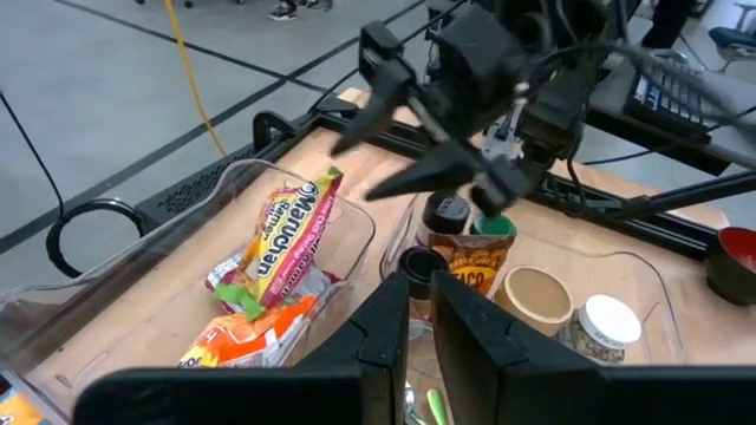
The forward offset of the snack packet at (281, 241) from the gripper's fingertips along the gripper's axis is 7.5 in.
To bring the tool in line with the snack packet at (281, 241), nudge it left.
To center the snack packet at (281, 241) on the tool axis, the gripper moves 3.6 in to the left and 2.8 in down.
